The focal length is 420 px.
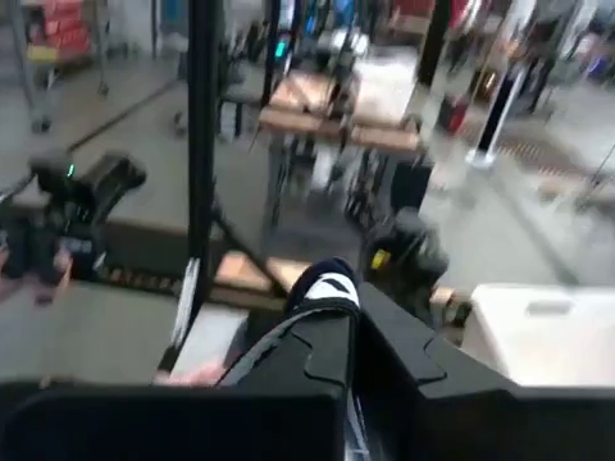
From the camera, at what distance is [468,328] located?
2.247 ft

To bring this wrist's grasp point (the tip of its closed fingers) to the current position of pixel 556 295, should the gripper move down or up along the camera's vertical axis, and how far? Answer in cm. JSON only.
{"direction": "down", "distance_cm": 9.1}

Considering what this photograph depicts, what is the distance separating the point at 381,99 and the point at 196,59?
1.748 metres

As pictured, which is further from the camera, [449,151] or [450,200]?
[449,151]

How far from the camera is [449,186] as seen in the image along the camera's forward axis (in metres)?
3.495

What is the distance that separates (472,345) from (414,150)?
1.449 meters

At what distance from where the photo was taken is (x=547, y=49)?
4191 millimetres

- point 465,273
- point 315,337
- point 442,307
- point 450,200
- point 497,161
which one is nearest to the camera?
point 315,337

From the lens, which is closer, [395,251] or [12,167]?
[395,251]

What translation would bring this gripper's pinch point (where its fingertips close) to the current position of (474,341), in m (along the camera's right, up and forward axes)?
(0.257, -0.160, 0.557)

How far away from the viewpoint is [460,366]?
6.2cm

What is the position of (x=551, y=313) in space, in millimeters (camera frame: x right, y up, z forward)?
(418, -141, 705)

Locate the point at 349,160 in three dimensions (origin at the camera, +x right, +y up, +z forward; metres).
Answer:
(0.285, 0.474, 2.838)

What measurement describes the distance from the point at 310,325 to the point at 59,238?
0.754 metres

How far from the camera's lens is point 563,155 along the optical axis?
13.542ft

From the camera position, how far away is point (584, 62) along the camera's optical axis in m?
4.257

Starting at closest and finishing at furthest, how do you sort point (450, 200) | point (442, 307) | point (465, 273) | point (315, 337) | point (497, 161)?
1. point (315, 337)
2. point (442, 307)
3. point (465, 273)
4. point (450, 200)
5. point (497, 161)

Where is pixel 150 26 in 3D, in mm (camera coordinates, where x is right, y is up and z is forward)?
(-1811, 2363, 4802)

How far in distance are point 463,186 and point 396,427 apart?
372.7 centimetres

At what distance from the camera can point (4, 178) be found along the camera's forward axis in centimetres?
259.2

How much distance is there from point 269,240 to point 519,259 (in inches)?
64.48

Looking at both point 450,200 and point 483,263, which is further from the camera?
point 450,200

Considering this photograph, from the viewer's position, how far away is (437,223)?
2.936 metres

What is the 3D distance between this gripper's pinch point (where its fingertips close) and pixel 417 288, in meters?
0.579

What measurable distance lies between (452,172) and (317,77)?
1.880m

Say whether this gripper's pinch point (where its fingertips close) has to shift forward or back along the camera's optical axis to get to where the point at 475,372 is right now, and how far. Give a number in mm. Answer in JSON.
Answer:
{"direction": "back", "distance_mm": 48}

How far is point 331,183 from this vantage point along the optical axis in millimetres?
2845
